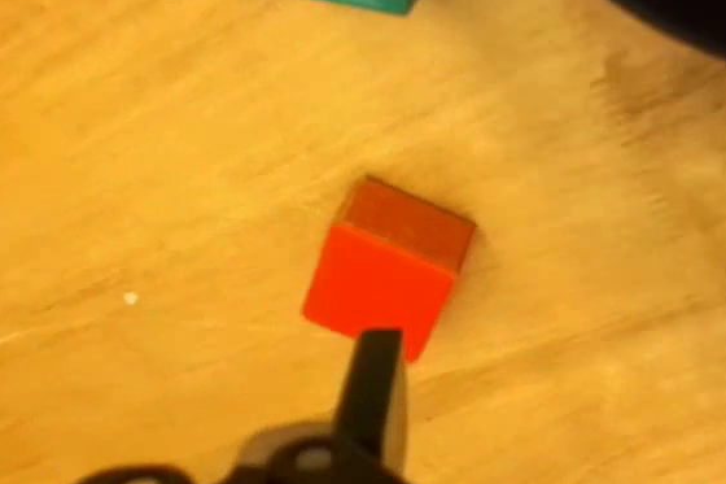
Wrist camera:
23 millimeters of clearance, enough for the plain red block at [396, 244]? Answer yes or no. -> No
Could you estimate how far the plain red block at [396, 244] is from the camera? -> Roughly 0.260 meters
